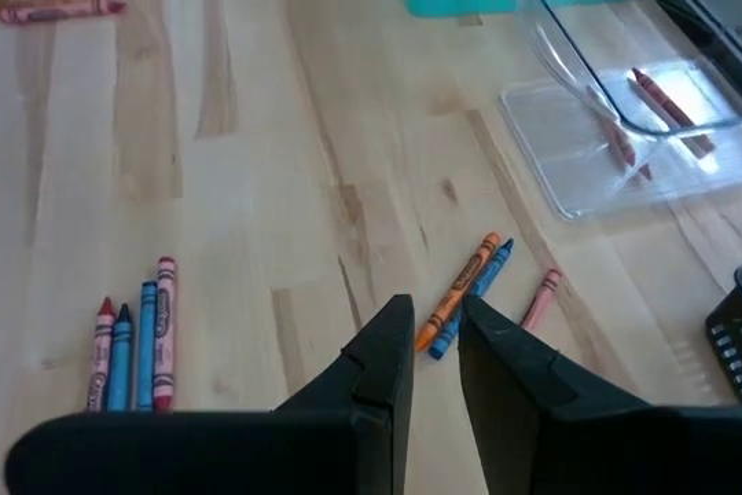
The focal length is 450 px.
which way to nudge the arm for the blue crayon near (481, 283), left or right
Right, as far as I can tell.
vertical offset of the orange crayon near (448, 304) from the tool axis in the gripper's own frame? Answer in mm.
It's 67 mm down.
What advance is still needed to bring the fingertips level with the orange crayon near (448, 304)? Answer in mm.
About 133 mm, forward only.
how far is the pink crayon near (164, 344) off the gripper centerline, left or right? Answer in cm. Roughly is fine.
14 cm to the left.
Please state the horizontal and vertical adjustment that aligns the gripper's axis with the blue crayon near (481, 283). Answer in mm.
You'd move 38 mm to the right and 59 mm down.
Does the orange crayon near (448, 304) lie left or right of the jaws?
Right!
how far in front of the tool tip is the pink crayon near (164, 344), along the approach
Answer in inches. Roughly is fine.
The pink crayon near (164, 344): 4 in.
